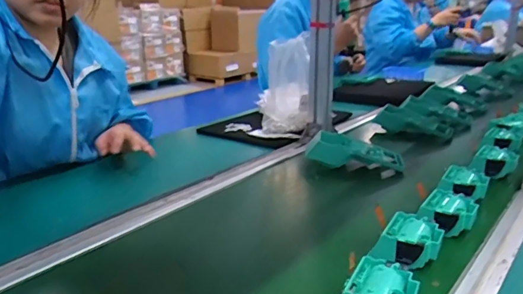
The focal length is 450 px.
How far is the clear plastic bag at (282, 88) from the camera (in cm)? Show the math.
Opposite edges: (284, 40), (285, 132)
True span ≈ 21.8 cm
Span in the image = √((285 − 284)² + (132 − 40)²) = 92 px
Depth = focal length × true span ÷ span in the image = 450 × 21.8 ÷ 92 = 106.6 cm
